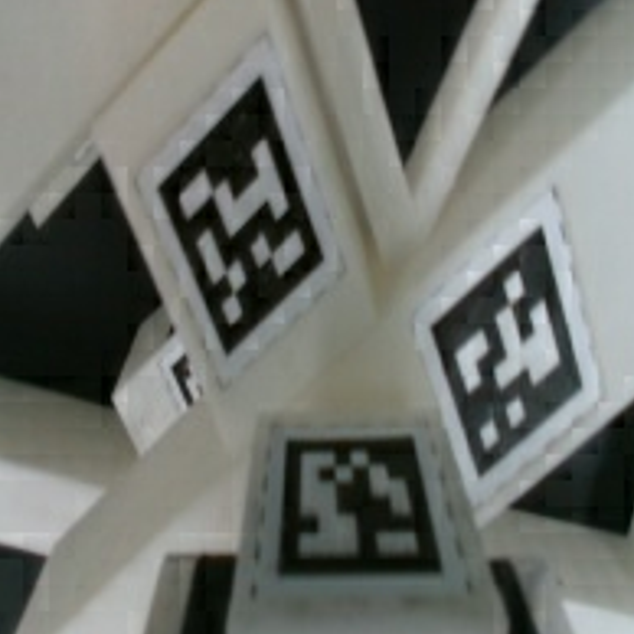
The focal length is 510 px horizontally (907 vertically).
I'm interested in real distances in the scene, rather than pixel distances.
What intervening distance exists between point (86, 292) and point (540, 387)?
6.28 inches

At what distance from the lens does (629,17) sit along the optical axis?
90 millimetres

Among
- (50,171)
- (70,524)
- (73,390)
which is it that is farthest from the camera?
(73,390)

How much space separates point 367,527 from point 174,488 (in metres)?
0.058

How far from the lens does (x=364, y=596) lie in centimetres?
6.0

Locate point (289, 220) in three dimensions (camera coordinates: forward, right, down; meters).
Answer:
(0.089, -0.005, -0.009)

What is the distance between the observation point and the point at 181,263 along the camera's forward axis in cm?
9.1

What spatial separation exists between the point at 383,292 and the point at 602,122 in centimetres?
3.9

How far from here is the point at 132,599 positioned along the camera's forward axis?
0.109 meters

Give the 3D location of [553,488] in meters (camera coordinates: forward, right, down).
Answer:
(0.208, 0.095, 0.039)

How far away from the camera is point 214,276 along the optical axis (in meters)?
0.091

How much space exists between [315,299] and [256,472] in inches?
0.98

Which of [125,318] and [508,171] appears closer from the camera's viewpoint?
[508,171]

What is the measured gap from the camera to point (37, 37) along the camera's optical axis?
0.081 m

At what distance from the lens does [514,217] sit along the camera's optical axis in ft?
0.288

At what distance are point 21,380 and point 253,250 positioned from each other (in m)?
0.152

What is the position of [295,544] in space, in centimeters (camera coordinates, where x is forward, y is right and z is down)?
(6.5, -0.3, 1.6)

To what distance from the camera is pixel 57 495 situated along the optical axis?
0.174 meters

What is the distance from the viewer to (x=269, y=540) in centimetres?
6.6

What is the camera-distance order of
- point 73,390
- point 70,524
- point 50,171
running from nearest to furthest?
1. point 50,171
2. point 70,524
3. point 73,390

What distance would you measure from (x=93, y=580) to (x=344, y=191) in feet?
0.242

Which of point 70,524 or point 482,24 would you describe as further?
point 70,524
